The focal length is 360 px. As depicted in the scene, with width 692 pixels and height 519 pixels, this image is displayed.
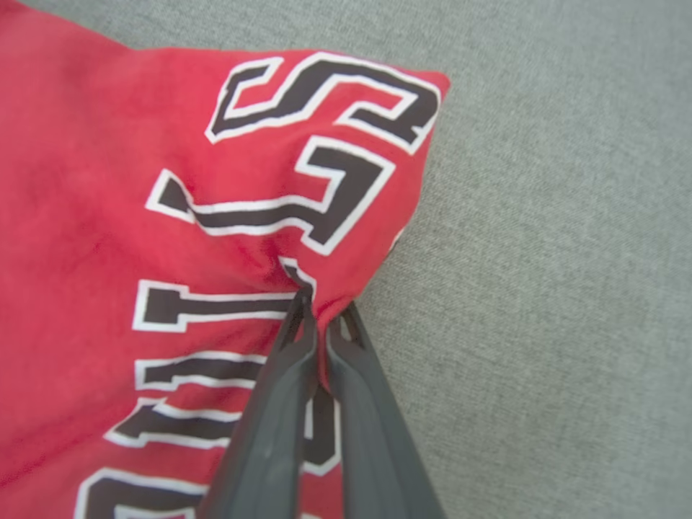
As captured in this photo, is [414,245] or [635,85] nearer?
[414,245]

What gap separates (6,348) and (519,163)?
18.0cm

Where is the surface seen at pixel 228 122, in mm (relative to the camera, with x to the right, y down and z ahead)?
(-36, -41, 109)

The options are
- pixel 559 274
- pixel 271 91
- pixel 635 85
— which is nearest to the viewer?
pixel 271 91

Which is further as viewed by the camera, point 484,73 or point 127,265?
point 484,73

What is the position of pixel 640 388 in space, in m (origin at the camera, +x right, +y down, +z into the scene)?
(0.103, 0.045, 0.121)

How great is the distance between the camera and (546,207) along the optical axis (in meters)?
0.13

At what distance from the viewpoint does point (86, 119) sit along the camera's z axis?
110 mm

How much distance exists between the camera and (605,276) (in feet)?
0.42

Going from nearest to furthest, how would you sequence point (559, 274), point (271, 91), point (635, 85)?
point (271, 91) → point (559, 274) → point (635, 85)

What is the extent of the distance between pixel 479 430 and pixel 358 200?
0.281ft

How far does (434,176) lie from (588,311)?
0.07m

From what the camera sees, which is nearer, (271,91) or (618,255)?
(271,91)

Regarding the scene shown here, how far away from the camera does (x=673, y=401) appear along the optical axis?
0.398 feet

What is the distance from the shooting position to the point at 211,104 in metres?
0.11

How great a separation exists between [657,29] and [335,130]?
16.7cm

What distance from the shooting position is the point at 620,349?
0.12m

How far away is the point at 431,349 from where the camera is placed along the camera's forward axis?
117 mm

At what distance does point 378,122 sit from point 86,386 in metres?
0.11

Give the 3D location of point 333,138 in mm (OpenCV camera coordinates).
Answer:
(-3, -32, 94)

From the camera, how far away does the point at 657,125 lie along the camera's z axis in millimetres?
144

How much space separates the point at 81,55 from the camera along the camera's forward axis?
115mm
